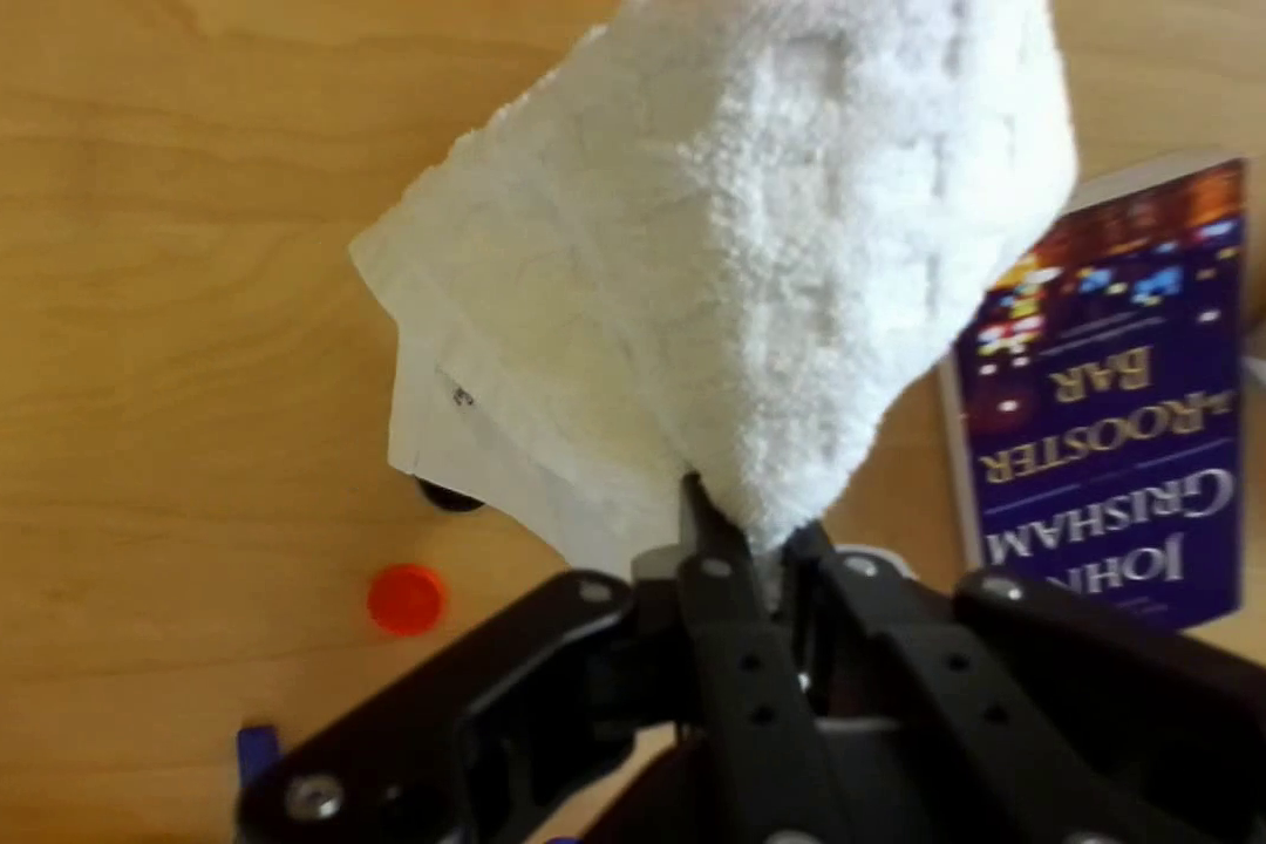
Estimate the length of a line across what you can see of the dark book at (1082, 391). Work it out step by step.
Physical size ≈ 12.3 cm
Endpoints: (946, 391), (1241, 393)
Size in pixels = sqrt((1241 - 946)^2 + (393 - 391)^2) = 295 px
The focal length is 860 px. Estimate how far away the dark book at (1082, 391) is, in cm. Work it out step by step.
Distance from the camera = focal length * physical size / size in pixels = 860 * 12.3 / 295 = 35.9 cm
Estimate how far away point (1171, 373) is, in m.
0.34
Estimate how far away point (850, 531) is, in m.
0.38
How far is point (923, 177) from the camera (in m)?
0.14
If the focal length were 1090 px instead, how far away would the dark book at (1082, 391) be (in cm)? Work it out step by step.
Distance from the camera = focal length * physical size / size in pixels = 1090 * 12.3 / 295 = 45.4 cm
